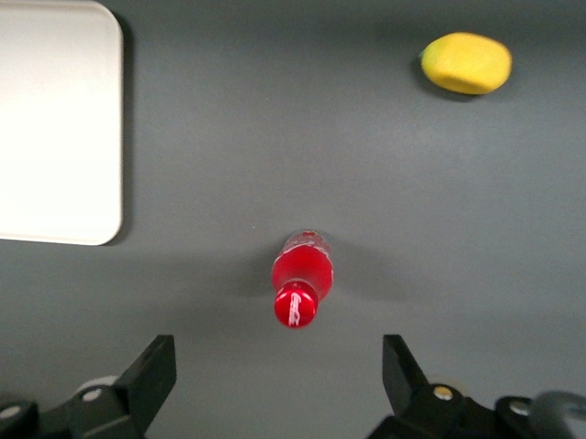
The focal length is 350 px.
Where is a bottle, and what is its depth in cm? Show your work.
Pixel: (302, 267)
Edges: (272, 278), (332, 278)
Apparent size = 332 - 272 = 60 px
Real size ≈ 4.9 cm
Depth = focal length × real size / apparent size = 350 × 4.9 / 60 = 28.6 cm
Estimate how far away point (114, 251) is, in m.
0.415
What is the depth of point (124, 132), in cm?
39.9
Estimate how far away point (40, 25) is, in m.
0.389
